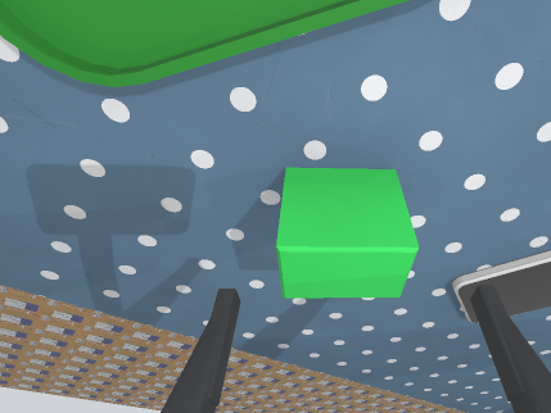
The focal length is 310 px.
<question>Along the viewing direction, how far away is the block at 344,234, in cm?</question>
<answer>12</answer>
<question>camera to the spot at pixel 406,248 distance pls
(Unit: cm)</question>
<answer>11</answer>
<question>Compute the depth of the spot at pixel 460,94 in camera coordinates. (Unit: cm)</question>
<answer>12</answer>
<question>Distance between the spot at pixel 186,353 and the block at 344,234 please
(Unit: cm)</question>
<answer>284</answer>
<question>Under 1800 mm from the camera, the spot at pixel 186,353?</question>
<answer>No.</answer>
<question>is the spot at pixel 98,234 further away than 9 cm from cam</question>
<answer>Yes.</answer>
